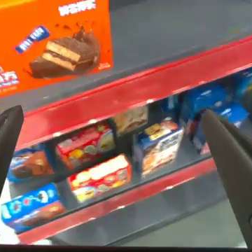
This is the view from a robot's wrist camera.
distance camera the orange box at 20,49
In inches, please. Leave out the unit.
8.5
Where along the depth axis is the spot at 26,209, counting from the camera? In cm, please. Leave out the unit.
47.9
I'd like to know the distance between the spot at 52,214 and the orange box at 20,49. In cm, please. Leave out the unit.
42.8
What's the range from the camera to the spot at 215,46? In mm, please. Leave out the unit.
296
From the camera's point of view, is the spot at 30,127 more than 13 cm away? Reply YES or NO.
YES
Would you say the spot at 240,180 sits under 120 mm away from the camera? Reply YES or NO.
YES
